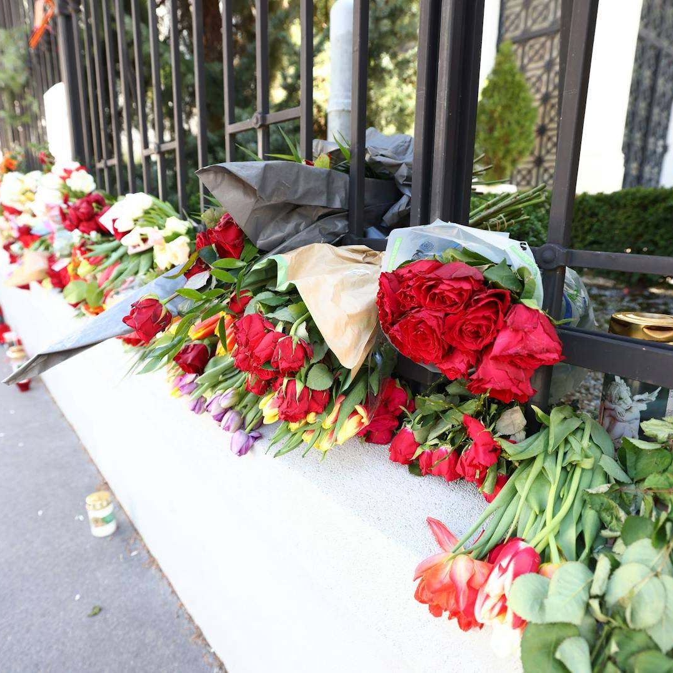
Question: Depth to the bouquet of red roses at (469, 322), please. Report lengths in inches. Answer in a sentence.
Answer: The image puts the bouquet of red roses at (469, 322) at a depth of 24.0 inches.

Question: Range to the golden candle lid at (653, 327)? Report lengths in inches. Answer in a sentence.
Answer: The golden candle lid at (653, 327) sits 29.3 inches from the camera.

